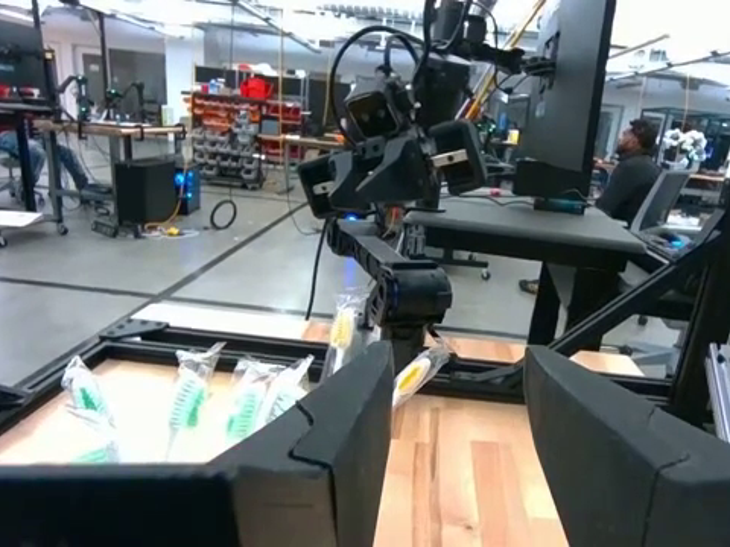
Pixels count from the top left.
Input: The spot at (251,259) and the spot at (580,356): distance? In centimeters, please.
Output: Somewhere around 299 cm.
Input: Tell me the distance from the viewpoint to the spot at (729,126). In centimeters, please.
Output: The depth is 383 cm.
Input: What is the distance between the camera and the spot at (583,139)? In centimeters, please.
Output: Its depth is about 82 cm.
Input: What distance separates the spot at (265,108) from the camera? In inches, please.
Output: Depth: 183 in.
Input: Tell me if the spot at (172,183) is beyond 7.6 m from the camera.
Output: no
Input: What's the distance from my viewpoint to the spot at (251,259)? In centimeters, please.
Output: 349 cm from the camera.
